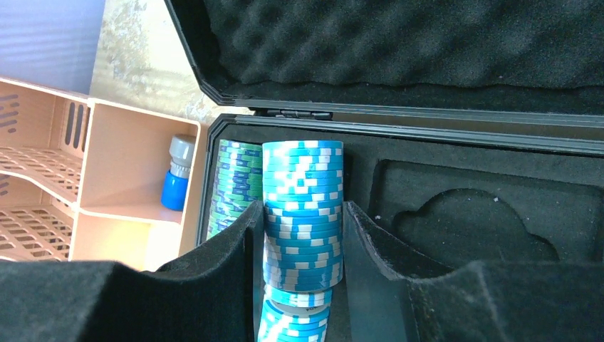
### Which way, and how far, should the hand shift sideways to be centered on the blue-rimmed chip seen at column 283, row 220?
left: 0.009m

